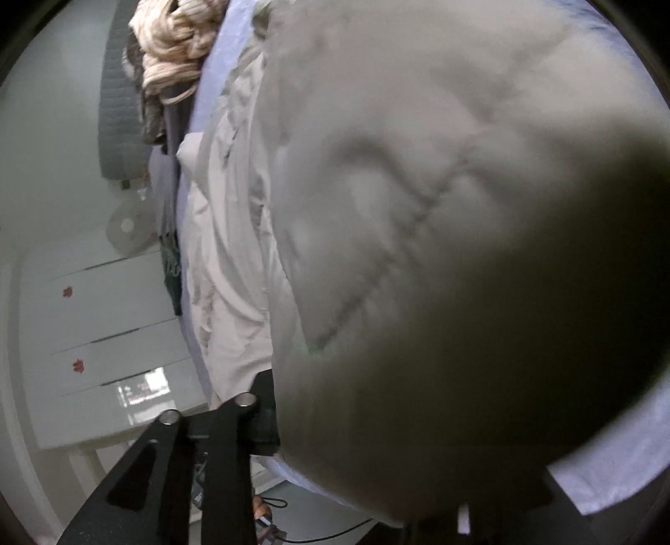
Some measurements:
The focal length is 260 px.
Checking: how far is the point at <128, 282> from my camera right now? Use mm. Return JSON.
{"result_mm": 1622}

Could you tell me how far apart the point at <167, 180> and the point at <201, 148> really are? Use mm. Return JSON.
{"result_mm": 860}

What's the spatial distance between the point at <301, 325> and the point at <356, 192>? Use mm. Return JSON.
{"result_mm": 42}

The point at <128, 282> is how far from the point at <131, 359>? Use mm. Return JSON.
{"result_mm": 645}

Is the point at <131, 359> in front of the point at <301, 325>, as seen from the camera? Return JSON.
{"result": false}

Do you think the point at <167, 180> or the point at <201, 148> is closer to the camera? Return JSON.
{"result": "point at <201, 148>"}

